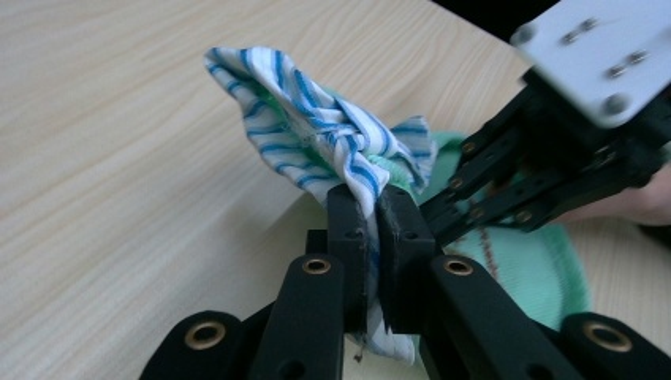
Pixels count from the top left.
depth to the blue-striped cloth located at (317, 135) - 10.7 centimeters
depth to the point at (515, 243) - 23.2 centimeters
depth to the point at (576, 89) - 12.6 centimeters
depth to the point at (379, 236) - 9.3 centimeters
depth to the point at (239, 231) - 19.9 centimeters
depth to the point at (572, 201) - 16.2 centimeters
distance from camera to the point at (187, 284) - 17.7 centimeters
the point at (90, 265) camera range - 17.1 centimeters
